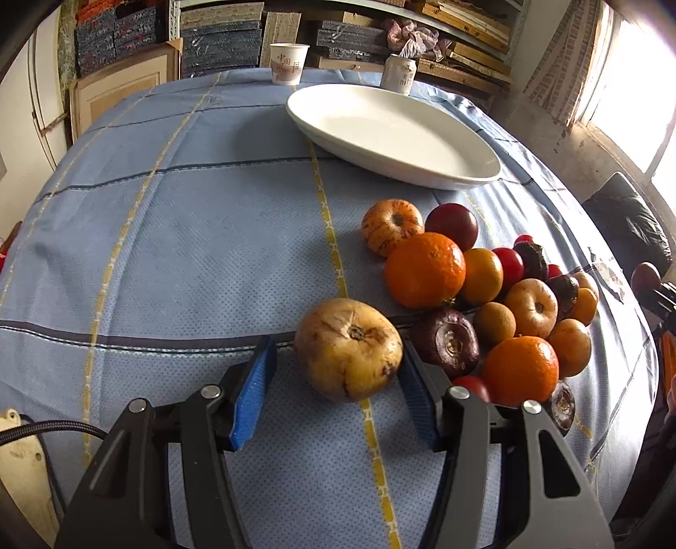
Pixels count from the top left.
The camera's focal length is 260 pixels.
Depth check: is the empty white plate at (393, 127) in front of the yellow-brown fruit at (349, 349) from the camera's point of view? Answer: no
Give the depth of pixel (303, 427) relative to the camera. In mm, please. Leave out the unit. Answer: 106
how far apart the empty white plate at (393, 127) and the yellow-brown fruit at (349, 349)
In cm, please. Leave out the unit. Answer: 31.5
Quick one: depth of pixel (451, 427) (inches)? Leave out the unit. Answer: 2.5
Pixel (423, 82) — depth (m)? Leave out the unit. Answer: 1.044
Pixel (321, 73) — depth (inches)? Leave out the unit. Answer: 17.4
